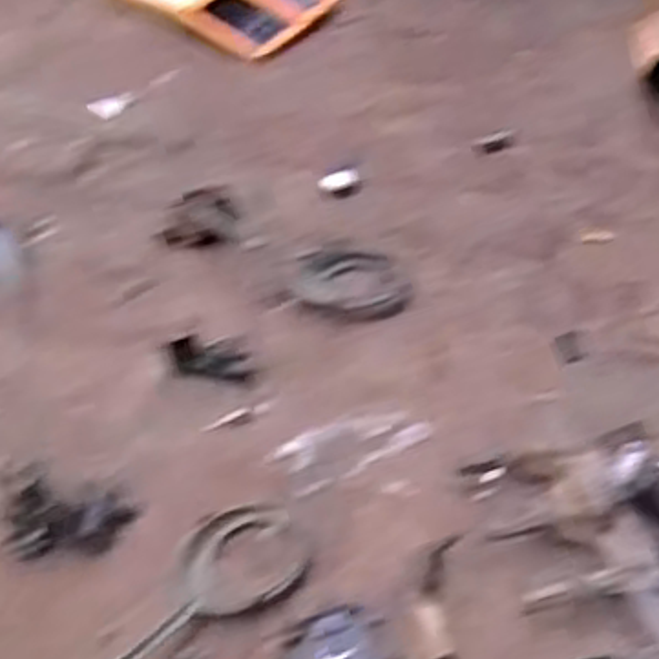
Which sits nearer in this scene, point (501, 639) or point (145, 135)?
point (501, 639)

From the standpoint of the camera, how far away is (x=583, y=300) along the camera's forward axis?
126.3 cm

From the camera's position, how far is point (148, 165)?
4.706 ft

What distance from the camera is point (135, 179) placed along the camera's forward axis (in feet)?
4.654

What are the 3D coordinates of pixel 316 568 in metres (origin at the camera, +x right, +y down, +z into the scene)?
(-0.011, 0.216, 1.034)

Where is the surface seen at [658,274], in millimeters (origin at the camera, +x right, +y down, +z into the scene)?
(373, -62, 1287)

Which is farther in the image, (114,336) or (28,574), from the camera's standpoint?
(114,336)

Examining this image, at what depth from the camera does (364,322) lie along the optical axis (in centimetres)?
123.2

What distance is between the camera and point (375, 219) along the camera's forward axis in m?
1.347

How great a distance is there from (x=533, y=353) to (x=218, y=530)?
0.387 metres

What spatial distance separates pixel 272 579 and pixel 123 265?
44.1 cm

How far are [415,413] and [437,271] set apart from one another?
20.0 centimetres

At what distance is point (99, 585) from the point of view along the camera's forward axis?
3.412 ft

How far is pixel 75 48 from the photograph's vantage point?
5.306ft

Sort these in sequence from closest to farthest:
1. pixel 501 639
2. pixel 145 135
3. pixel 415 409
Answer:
pixel 501 639
pixel 415 409
pixel 145 135

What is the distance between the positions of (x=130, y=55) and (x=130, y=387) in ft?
1.949

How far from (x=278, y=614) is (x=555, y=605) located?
243mm

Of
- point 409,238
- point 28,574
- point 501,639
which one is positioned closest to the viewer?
point 501,639

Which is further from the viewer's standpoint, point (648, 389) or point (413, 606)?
point (648, 389)

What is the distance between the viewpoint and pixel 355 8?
1668 mm

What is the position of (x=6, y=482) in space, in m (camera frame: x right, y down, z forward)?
(-0.303, 0.144, 1.097)

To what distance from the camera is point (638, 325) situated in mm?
1240

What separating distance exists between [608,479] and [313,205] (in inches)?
20.76
